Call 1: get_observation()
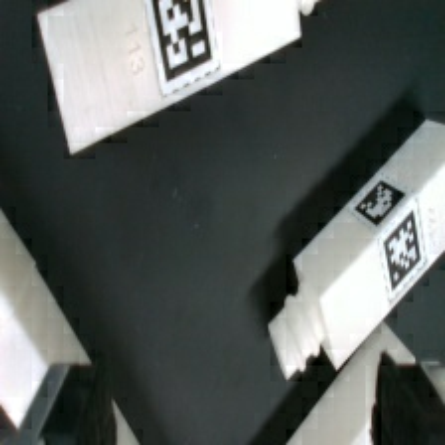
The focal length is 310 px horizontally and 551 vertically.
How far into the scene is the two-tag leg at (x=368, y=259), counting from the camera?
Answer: about 17.3 centimeters
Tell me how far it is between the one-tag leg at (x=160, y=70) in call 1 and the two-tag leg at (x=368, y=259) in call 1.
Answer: about 12.3 centimeters
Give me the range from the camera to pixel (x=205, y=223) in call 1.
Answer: about 17.6 centimeters
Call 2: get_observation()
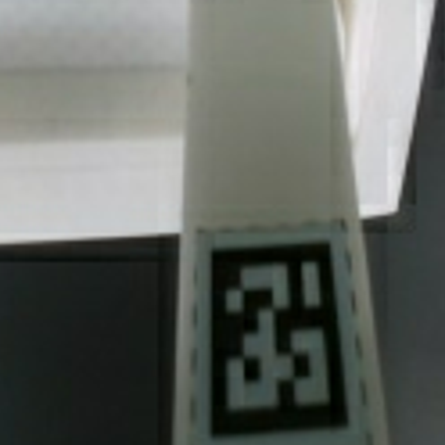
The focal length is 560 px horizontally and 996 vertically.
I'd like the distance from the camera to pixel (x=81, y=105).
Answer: about 21.8 centimeters
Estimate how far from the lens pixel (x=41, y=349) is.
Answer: about 29.3 centimeters
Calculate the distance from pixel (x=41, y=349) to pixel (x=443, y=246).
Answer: about 20.4 centimeters
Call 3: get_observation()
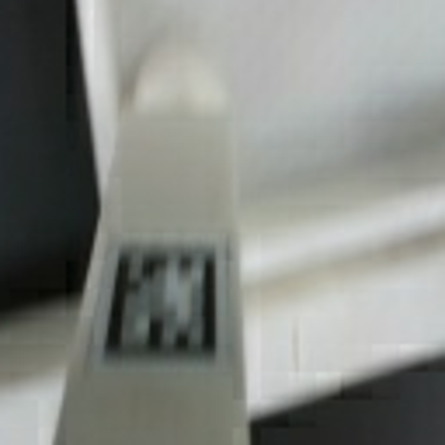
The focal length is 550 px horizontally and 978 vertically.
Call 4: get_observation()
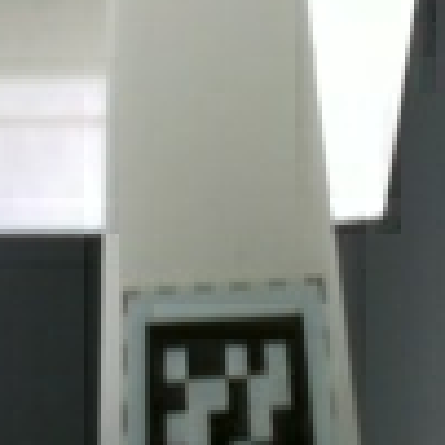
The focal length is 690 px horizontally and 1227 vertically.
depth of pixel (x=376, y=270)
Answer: about 22.6 centimeters
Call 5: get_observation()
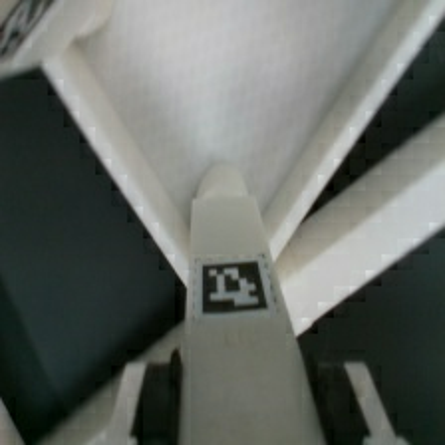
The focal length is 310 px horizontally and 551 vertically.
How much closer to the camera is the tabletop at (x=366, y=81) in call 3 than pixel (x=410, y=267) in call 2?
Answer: 8.4 centimeters
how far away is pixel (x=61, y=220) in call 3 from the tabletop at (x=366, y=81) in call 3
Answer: about 11.3 centimeters
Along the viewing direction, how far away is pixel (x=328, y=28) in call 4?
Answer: about 15.7 centimeters
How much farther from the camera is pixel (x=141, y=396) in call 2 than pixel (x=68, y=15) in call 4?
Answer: 13.9 centimeters
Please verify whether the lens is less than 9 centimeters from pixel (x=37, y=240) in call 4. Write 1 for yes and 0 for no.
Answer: 0
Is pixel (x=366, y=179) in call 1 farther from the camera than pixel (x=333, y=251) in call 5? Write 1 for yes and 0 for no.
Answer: 1
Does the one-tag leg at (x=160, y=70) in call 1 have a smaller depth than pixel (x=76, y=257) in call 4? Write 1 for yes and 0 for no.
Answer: 1
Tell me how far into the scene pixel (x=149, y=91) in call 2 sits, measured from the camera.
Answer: about 22.1 centimeters
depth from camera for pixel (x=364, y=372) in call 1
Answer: about 20.9 centimeters
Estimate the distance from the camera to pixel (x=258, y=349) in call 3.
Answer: about 18.7 centimeters
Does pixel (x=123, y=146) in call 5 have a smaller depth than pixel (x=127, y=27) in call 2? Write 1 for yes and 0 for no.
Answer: 1
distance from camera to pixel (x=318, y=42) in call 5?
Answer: about 17.0 centimeters
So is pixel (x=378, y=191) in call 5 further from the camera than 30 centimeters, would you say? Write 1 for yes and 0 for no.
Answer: 0
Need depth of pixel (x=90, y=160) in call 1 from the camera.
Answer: about 15.5 centimeters
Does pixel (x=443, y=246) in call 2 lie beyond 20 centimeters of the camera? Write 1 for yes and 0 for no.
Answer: 1
